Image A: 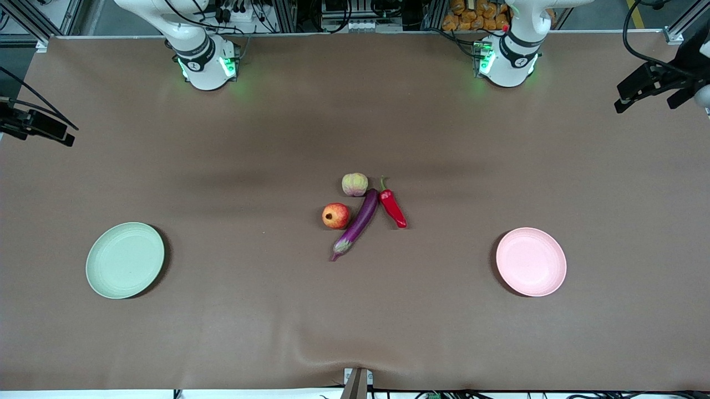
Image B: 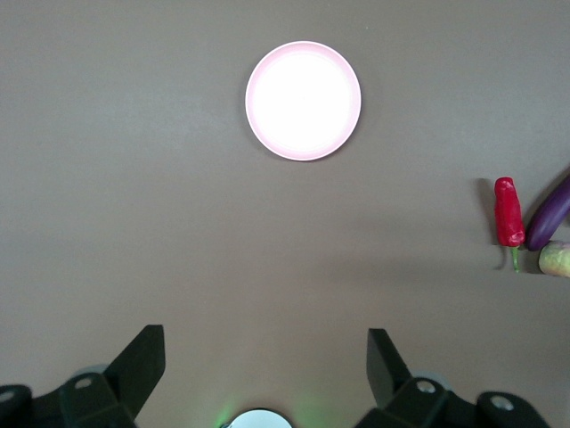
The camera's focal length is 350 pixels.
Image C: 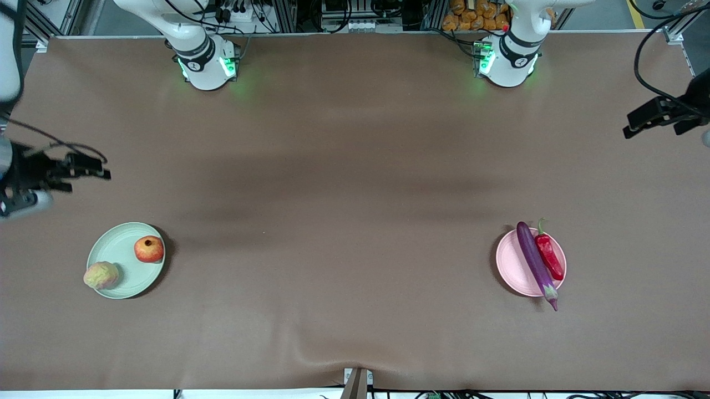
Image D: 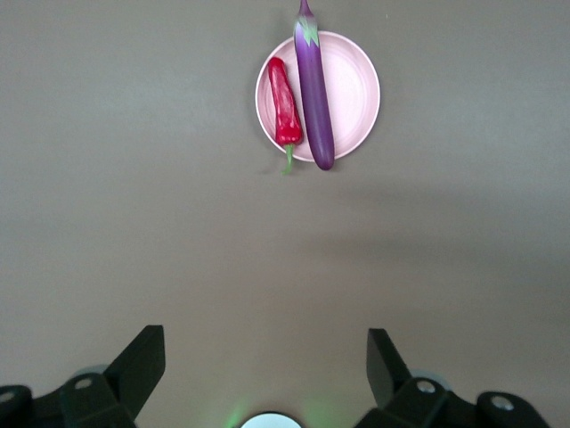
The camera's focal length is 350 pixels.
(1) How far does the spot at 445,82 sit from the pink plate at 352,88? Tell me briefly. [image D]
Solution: Around 15.6 cm, point to point.
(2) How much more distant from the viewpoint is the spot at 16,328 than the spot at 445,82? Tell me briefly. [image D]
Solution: Approximately 10.5 cm.
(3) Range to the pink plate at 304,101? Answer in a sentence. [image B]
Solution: Its depth is about 60.9 cm.
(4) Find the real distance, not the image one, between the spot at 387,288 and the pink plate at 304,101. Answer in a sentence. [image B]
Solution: It's about 38.5 cm.
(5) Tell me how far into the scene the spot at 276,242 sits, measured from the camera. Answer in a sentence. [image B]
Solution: The spot at 276,242 sits about 65.9 cm away.
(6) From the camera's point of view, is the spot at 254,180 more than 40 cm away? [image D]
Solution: Yes
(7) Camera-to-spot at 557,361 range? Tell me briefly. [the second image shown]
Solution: Close to 68.6 cm.
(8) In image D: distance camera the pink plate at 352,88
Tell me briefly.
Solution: 56.3 cm, roughly.
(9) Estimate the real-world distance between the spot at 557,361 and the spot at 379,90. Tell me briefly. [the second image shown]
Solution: Looks like 64.0 cm.
